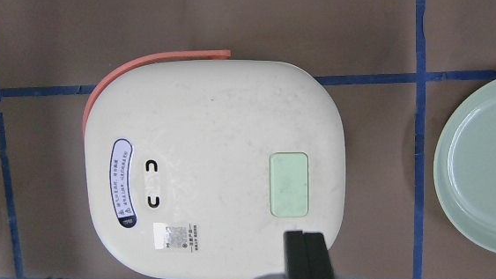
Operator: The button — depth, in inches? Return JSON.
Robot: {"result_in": 10.6}
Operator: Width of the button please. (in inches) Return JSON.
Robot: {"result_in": 1.0}
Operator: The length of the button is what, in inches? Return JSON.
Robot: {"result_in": 1.7}
